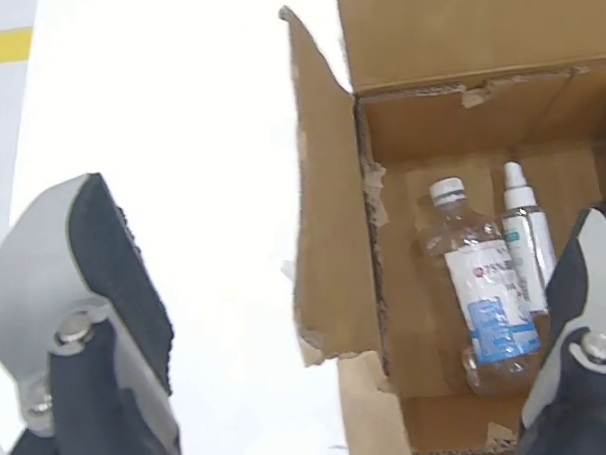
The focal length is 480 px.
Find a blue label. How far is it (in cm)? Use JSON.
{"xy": [495, 339], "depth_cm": 37.2}
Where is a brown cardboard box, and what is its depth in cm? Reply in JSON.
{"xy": [597, 24], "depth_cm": 29.7}
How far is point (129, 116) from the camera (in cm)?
51.9
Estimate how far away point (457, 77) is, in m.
0.325
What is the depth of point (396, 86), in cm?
32.9
